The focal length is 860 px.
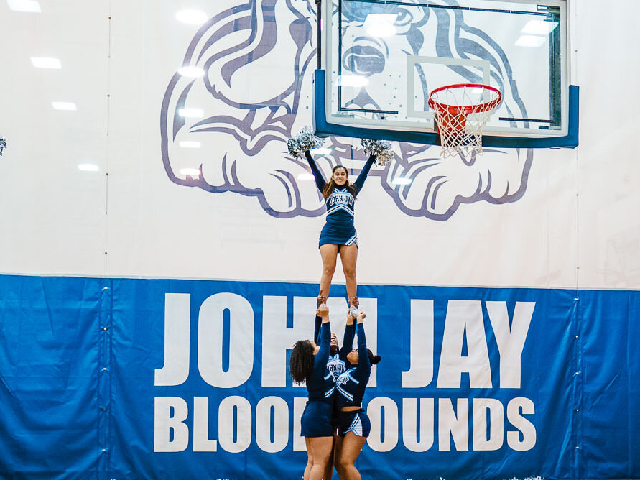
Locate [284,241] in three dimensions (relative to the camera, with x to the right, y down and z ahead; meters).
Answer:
(-0.44, 0.02, 10.66)

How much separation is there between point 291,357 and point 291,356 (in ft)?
0.47

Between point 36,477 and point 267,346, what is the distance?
2986 millimetres

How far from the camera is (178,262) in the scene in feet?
34.3

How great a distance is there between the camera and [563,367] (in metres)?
11.0

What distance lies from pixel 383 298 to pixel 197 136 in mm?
3058

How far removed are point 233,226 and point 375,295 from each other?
1.95 metres

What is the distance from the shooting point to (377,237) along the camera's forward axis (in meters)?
10.8

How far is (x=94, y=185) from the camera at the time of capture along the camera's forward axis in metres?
10.4

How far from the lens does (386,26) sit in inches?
312

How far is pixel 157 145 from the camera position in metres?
10.6

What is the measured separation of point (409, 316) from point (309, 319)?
1262 millimetres

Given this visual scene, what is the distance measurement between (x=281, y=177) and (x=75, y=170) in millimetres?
2477

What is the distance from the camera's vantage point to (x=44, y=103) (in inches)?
410

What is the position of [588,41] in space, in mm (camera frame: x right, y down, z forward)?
(3610, -2669, 11521)

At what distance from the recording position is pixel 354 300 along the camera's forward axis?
906 centimetres

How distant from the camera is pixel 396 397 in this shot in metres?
10.6

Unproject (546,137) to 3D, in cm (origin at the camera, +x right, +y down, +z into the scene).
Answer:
(209, -94, 791)
